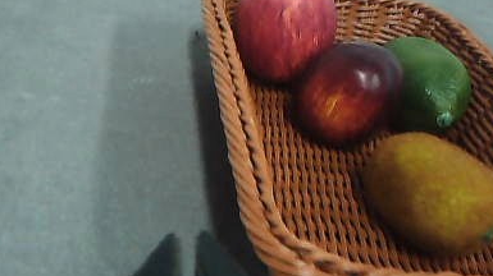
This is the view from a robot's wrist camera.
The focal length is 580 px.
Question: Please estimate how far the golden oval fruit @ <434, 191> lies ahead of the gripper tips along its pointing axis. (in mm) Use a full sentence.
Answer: Looking down the gripper's axis, the fingertips are behind the golden oval fruit @ <434, 191> by 129 millimetres.

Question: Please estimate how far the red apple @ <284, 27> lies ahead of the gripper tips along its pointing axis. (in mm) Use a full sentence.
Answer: Looking down the gripper's axis, the fingertips are behind the red apple @ <284, 27> by 262 millimetres.

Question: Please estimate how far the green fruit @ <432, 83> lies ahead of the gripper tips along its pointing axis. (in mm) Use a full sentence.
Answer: Looking down the gripper's axis, the fingertips are behind the green fruit @ <432, 83> by 234 millimetres.

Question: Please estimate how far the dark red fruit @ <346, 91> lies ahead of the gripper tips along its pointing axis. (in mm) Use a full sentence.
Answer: Looking down the gripper's axis, the fingertips are behind the dark red fruit @ <346, 91> by 208 millimetres.

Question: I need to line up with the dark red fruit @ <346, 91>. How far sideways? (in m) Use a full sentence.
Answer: Measured sideways from the fingers, the position of the dark red fruit @ <346, 91> is 0.088 metres to the right.

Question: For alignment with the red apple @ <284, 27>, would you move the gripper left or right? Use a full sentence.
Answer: With respect to the fingers, the red apple @ <284, 27> is located on the right.

